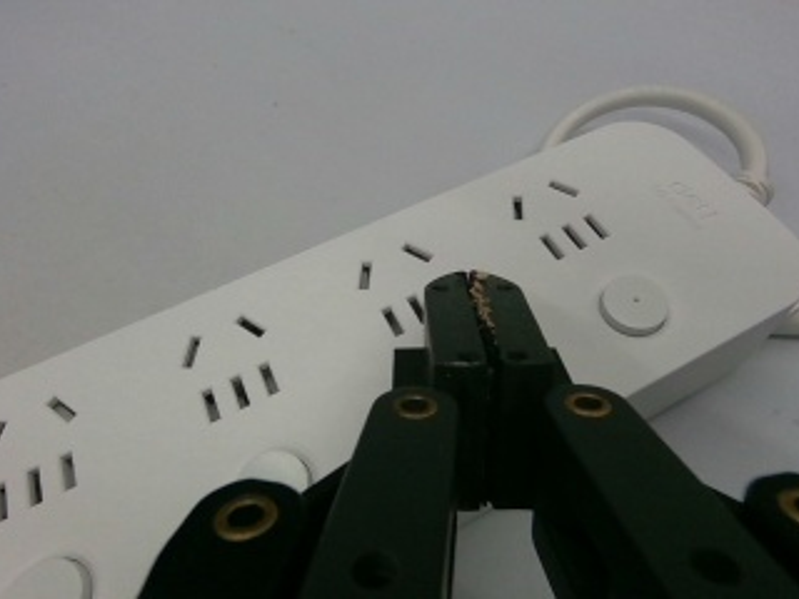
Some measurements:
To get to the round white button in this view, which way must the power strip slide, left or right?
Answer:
right
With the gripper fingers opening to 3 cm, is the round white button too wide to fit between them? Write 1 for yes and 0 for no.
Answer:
0
